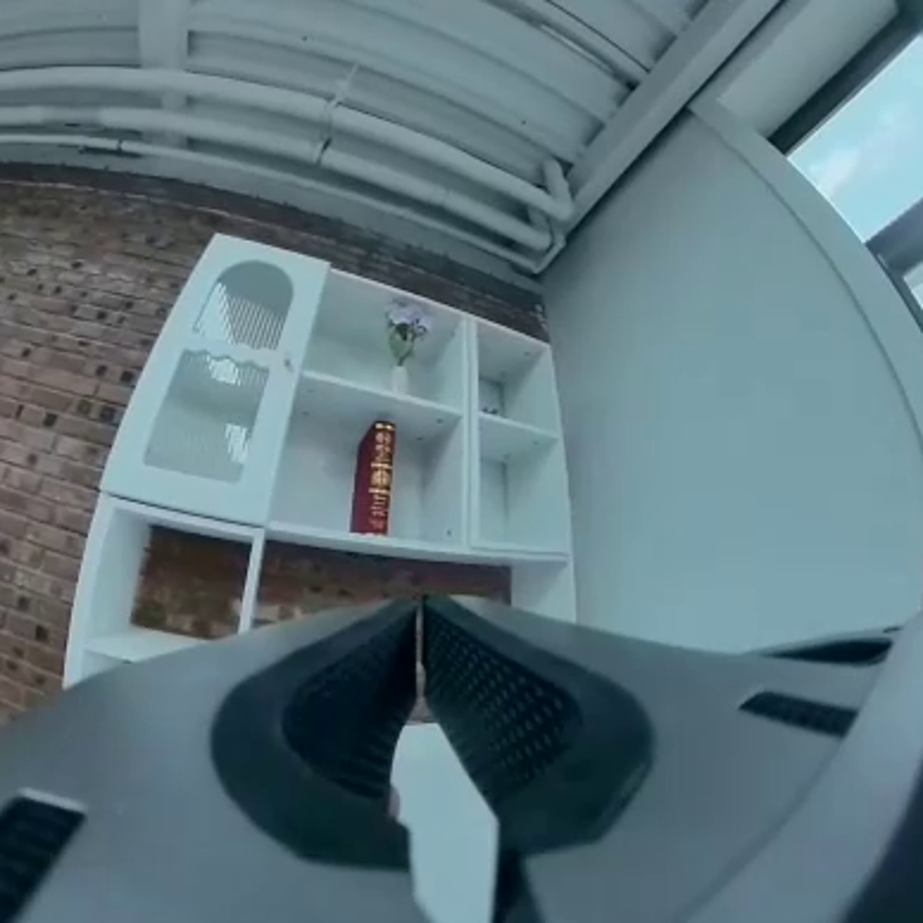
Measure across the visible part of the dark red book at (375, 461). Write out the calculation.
Actual span: about 25.6 cm
Edges: (369, 534), (379, 421)
Span in pixels = sqrt((379 - 369)^2 + (534 - 421)^2) = 113 px
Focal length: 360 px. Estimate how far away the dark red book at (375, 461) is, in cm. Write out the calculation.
Distance = focal length * actual span / span in pixels = 360 * 25.6 / 113 = 81.6 cm
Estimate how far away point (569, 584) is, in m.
0.775
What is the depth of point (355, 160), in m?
1.136
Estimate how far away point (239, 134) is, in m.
1.022
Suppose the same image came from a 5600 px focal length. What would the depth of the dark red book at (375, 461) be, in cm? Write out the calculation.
Distance = focal length * actual span / span in pixels = 5600 * 25.6 / 113 = 1268.7 cm
